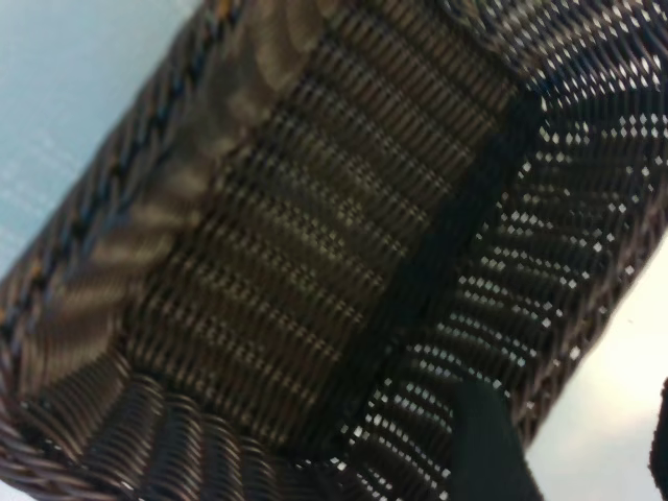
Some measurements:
The scene depth at point 626,376 is 317 mm.
Point 44,128 has a depth from the camera of 229 mm.
The estimated depth of point 620,470 from the camera is 327 mm.
Of point 53,111 and point 630,357, the more distant from the viewpoint is point 630,357.
Weighing point 57,88 against point 642,412 for camera distance, the nearer is point 57,88.
